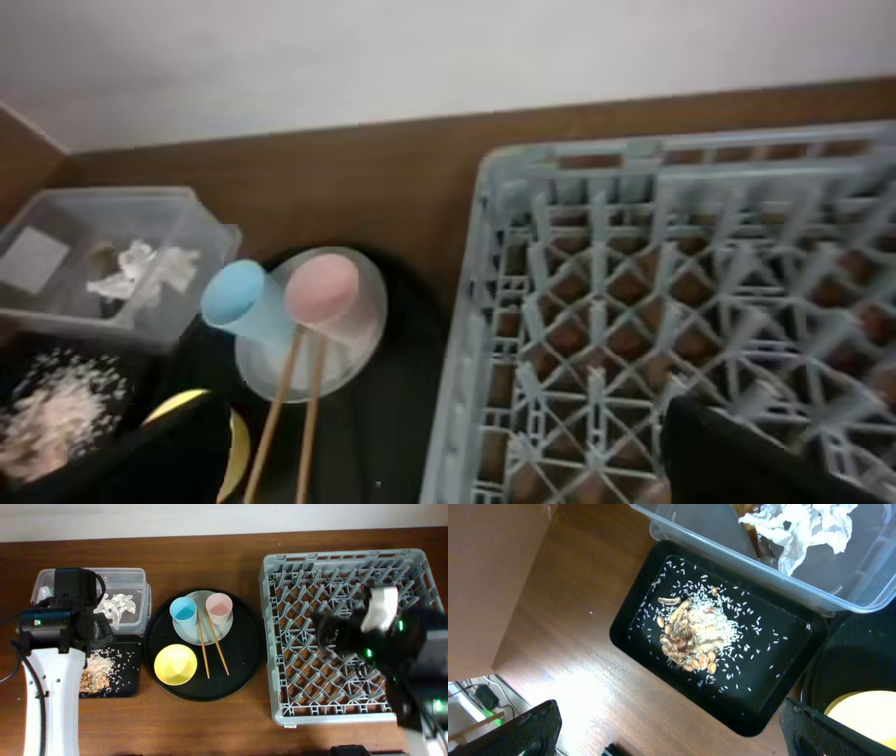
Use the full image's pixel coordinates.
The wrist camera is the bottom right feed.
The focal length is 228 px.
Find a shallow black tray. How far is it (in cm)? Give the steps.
Position in the image: (777, 686)
Edges: (636, 578), (793, 684)
Apparent span = sqrt((793 - 636)^2 + (684 - 578)^2) = 189 px
Physical span ≈ 28.2 cm
Depth = focal length * physical span / apparent span = 228 * 28.2 / 189 = 34.0 cm
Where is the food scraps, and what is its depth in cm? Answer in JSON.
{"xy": [692, 637], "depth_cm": 36.2}
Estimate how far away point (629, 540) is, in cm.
41.6
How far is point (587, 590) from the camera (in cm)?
44.5
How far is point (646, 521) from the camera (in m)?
0.406
